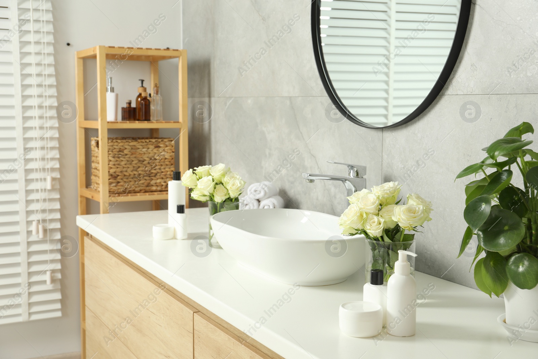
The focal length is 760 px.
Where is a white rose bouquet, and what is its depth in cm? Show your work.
Location: (384, 221)
Endpoints: (366, 268), (416, 193)
Apparent size = √((416 − 366)² + (268 − 193)²) = 90 px
True size ≈ 19.0 cm
Depth = focal length × true size / apparent size = 760 × 19.0 / 90 = 160.4 cm
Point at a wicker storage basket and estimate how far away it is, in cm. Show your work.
Location: (135, 164)
Endpoints: (92, 166), (174, 162)
Apparent size = √((174 − 92)² + (166 − 162)²) = 82 px
True size ≈ 31.7 cm
Depth = focal length × true size / apparent size = 760 × 31.7 / 82 = 293.8 cm
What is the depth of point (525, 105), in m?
1.628
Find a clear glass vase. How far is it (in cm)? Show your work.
Location: (386, 256)
Endpoints: (364, 262), (414, 249)
Apparent size = √((414 − 364)² + (262 − 249)²) = 52 px
True size ≈ 11.1 cm
Depth = focal length × true size / apparent size = 760 × 11.1 / 52 = 162.2 cm
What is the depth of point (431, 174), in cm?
186.6
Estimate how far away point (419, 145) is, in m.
1.901
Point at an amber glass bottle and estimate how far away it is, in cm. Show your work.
Location: (139, 99)
Endpoints: (137, 120), (141, 79)
Apparent size = √((141 − 137)² + (120 − 79)²) = 41 px
True size ≈ 16.1 cm
Depth = focal length × true size / apparent size = 760 × 16.1 / 41 = 298.4 cm
